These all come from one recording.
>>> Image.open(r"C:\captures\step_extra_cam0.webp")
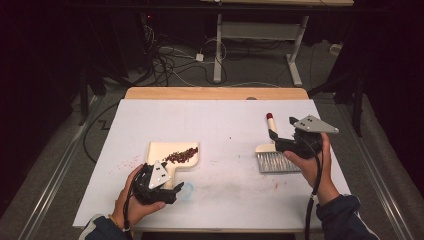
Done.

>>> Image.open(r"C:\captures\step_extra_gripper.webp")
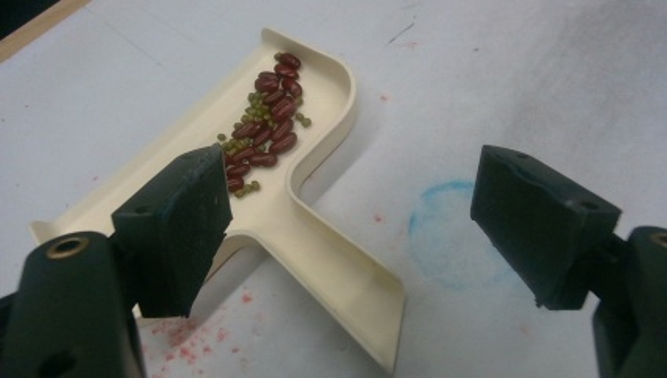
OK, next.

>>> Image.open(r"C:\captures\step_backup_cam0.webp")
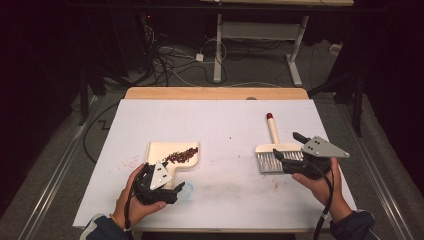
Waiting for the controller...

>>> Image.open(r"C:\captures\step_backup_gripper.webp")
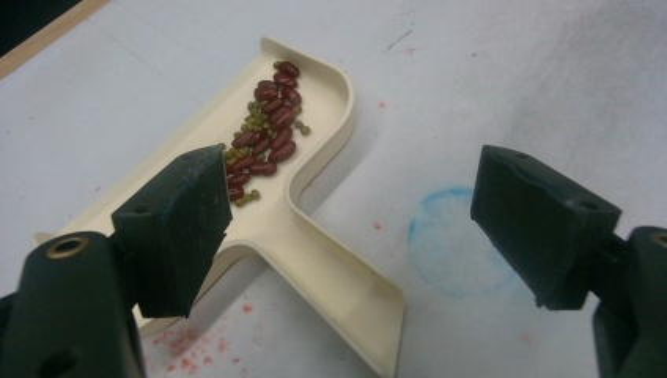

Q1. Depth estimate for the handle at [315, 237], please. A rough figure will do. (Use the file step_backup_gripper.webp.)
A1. 0.16 metres

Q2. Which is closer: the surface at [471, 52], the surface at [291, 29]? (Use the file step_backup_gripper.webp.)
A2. the surface at [471, 52]

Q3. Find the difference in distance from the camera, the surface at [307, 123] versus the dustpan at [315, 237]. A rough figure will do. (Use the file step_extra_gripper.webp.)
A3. 0.03 metres

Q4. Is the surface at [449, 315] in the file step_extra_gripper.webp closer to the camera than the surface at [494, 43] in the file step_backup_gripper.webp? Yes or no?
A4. yes

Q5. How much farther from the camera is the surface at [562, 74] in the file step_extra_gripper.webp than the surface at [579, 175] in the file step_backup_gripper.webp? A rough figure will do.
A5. 0.03 metres

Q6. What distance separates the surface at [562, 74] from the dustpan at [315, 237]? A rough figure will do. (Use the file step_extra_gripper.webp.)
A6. 0.15 metres

